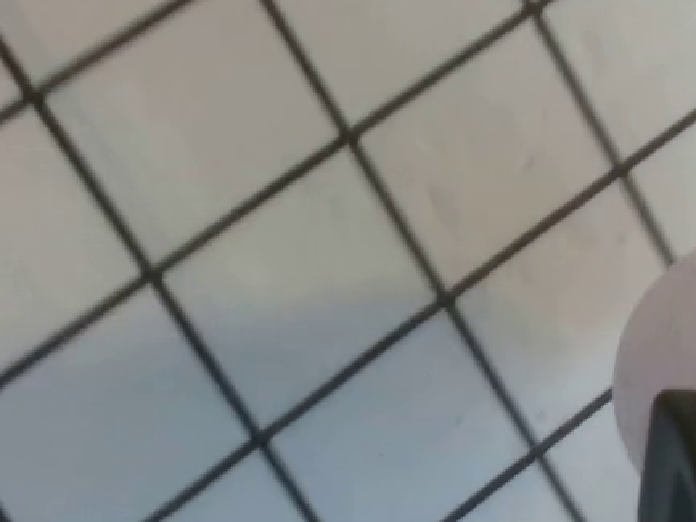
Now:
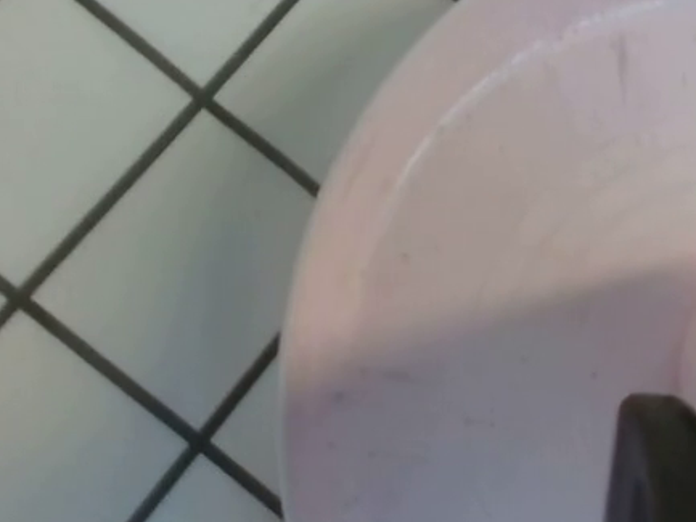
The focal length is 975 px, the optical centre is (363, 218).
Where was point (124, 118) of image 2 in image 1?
out of view
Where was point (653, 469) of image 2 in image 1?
on the gripper
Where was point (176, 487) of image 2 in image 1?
out of view
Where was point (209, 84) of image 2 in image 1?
out of view
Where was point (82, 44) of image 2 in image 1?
out of view
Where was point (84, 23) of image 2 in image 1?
out of view
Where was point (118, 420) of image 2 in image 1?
out of view
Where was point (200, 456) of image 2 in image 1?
out of view
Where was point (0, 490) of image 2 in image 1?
out of view
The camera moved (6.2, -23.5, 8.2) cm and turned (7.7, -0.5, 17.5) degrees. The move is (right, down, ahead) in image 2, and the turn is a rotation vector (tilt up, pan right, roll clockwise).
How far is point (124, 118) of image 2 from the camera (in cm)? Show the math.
Match in image 1: out of view, so can't triangulate
Depth by eye ≈ 20.6 cm
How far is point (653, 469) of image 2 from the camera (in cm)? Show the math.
Match in image 1: it moves with the camera, so can't triangulate
Depth by eye ≈ 9.2 cm
